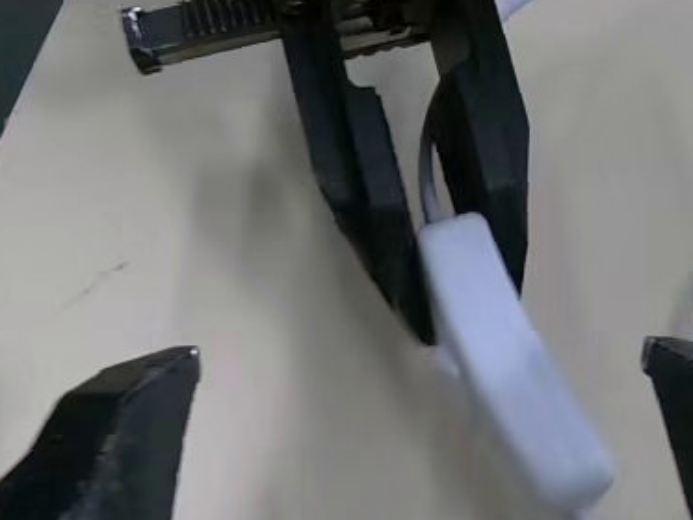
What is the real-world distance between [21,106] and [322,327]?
125 millimetres

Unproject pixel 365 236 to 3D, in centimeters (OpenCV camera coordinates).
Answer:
(0.4, -0.4, 14.2)

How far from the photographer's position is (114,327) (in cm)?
19.5

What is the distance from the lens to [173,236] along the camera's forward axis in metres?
0.21

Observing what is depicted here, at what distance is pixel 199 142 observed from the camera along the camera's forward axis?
0.765 feet

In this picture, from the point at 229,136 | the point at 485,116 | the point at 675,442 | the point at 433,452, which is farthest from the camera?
the point at 229,136

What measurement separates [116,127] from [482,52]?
129 mm

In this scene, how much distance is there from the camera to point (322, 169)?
0.14 meters

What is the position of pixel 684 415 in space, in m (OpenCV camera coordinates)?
(0.044, 0.020, 0.093)

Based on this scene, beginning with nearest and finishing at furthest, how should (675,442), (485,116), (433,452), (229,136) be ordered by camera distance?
(675,442) < (485,116) < (433,452) < (229,136)

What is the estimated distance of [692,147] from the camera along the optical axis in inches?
9.83

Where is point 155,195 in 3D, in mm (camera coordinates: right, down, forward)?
(-57, -19, 221)

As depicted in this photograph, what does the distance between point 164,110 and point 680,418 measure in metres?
0.19

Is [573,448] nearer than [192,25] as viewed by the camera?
Yes

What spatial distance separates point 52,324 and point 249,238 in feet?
0.19

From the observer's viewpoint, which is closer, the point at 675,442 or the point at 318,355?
the point at 675,442

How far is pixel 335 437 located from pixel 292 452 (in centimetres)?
1.1

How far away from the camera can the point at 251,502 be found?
0.17 m

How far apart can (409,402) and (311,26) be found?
0.10 metres

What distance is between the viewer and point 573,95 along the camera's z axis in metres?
0.26

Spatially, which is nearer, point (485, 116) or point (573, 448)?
point (573, 448)

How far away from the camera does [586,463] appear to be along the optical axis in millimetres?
108

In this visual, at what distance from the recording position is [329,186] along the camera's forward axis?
0.14m
